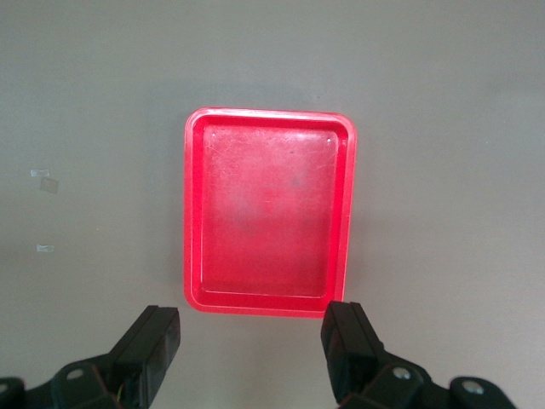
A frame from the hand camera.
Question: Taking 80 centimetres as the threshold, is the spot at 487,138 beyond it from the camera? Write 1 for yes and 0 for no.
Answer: 0

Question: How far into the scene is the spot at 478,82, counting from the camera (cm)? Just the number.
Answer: 51.4

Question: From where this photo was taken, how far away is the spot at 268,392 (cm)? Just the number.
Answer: 60.3

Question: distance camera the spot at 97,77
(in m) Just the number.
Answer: 0.526

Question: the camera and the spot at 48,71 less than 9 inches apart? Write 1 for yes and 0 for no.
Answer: 0

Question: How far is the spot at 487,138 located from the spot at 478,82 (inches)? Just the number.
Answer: 3.5

